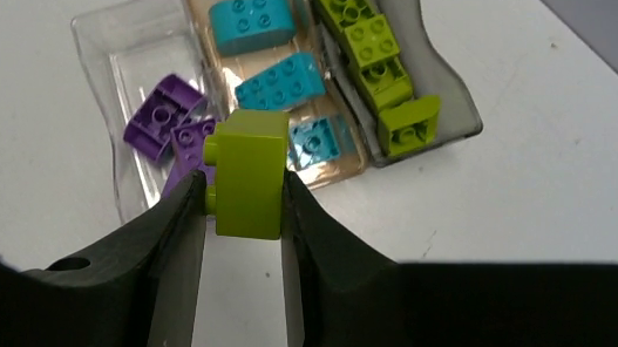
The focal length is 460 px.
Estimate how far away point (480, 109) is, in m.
0.373
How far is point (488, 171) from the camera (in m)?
0.364
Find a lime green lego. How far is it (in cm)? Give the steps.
Pixel: (246, 147)
Endpoints: (216, 172), (283, 175)
Apparent size = sqrt((283 - 216)^2 + (175 - 172)^2) = 67 px
Real size ≈ 1.9 cm
Depth = focal length * real size / apparent size = 460 * 1.9 / 67 = 13.0 cm
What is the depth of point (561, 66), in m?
0.380
